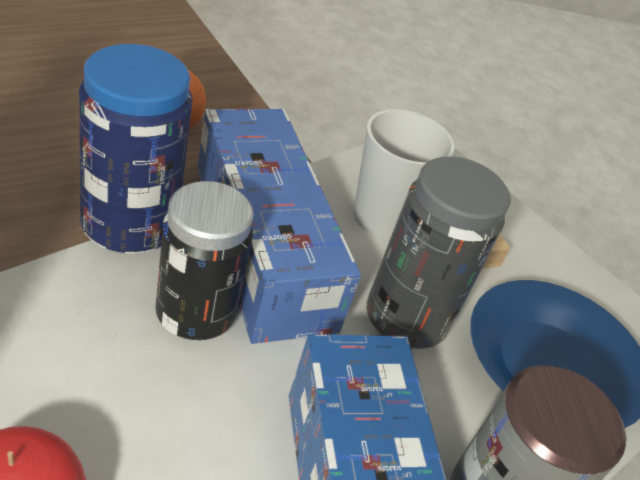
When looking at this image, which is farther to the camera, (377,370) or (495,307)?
(495,307)

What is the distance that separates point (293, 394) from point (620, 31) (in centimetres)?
280.2

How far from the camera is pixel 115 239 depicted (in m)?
0.588

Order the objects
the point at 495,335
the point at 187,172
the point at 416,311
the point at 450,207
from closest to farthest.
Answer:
1. the point at 450,207
2. the point at 416,311
3. the point at 495,335
4. the point at 187,172

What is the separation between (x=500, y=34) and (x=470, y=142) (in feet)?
2.418

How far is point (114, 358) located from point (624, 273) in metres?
1.579

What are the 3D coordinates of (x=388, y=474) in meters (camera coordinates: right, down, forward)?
(0.039, 0.134, 0.429)

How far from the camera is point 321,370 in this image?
0.472 metres

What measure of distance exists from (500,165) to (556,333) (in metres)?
1.480

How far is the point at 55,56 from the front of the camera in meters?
0.782

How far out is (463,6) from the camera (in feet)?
9.047

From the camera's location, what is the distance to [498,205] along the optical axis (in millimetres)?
513

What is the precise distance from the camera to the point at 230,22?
91.00 inches

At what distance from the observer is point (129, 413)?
504 mm

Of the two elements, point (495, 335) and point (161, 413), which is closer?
point (161, 413)

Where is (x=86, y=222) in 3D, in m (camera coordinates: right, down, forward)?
(-0.184, -0.014, 0.593)

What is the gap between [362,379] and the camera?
474 mm
